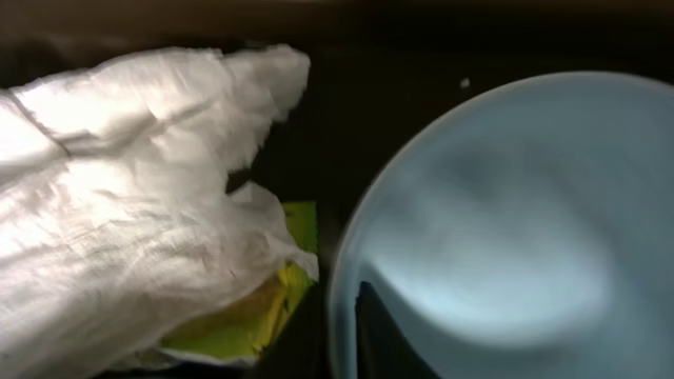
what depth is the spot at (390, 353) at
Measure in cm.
6
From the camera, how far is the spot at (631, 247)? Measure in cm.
11
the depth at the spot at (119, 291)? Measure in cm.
11
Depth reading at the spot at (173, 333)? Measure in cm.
11
